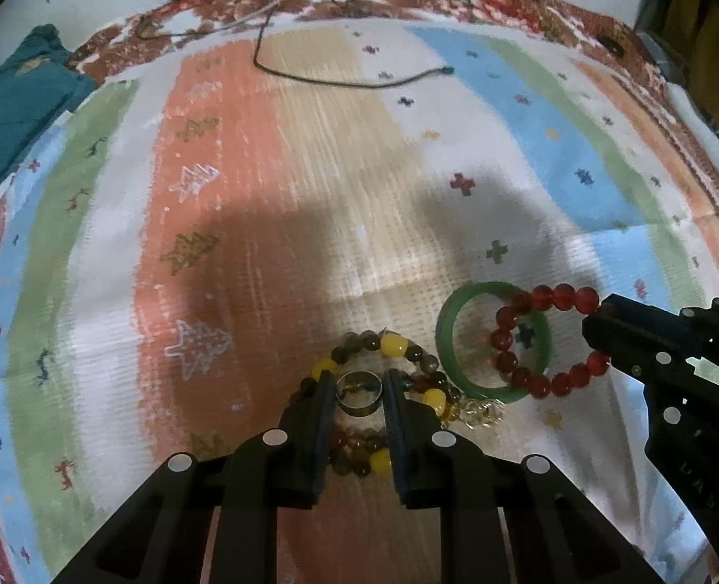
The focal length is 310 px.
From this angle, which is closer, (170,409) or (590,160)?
(170,409)

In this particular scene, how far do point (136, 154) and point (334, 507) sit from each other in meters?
0.318

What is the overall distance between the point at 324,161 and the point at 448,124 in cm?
11.7

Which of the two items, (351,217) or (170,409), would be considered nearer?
(170,409)

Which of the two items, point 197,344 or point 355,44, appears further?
point 355,44

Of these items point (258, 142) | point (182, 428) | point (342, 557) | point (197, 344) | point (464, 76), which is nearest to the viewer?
point (342, 557)

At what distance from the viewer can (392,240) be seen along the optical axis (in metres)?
0.187

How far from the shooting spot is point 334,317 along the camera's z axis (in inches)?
6.69

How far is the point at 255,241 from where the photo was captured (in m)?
0.184

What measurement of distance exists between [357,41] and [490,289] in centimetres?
34.3

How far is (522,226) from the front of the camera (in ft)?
0.635

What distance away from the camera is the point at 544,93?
11.39 inches

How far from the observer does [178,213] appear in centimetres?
19.0

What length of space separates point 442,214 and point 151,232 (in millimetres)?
201

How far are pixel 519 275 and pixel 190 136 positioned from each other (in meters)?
0.285

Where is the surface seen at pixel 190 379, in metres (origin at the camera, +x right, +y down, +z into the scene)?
(-0.093, 0.048, 0.149)

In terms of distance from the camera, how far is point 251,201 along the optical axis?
19.6 cm

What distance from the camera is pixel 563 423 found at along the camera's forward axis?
148mm

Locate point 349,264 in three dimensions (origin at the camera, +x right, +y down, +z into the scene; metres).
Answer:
(-0.006, -0.016, 0.181)

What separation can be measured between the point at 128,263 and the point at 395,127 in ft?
0.748

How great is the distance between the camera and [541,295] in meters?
0.140

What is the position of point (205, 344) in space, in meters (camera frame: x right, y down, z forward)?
(-0.086, 0.029, 0.158)

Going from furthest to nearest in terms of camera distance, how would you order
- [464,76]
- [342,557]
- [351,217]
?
[464,76], [351,217], [342,557]
